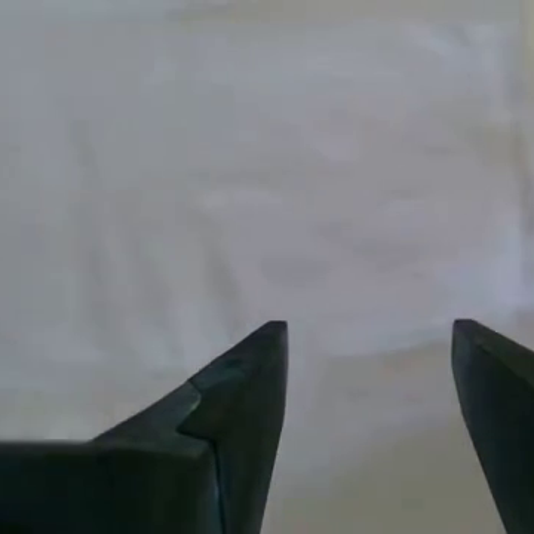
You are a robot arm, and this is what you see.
<question>What distance along the pointing axis separates the jaws from the towel at 226,177 (inches)? Tell me briefly.</question>
<answer>Around 2.7 in to go.</answer>
<question>What left-right shift would put the TCP in line with the towel at 226,177 (inches)? Tell me briefly.</question>
<answer>It's 1.8 in to the left.</answer>
<question>What vertical jog, in the gripper's frame, puts the fingertips in line with the towel at 226,177 (inches)? Tell me briefly.</question>
<answer>Move 1.0 in up.</answer>
